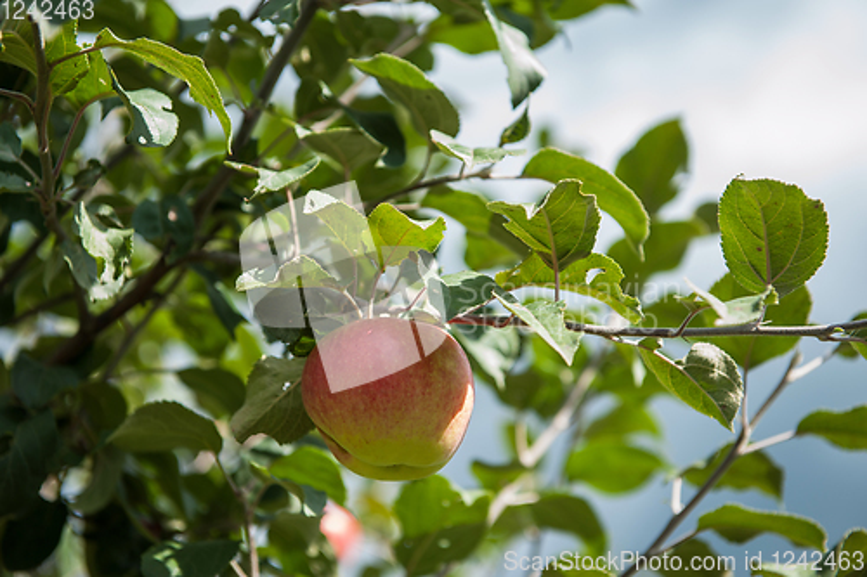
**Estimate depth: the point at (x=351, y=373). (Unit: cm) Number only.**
38.7

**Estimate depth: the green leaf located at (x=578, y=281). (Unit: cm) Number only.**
41.6

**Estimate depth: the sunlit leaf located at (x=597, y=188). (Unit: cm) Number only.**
45.7

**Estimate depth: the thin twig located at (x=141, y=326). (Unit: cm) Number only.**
58.2

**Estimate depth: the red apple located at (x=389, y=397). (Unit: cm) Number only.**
38.8

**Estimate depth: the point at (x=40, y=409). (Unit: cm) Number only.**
51.8

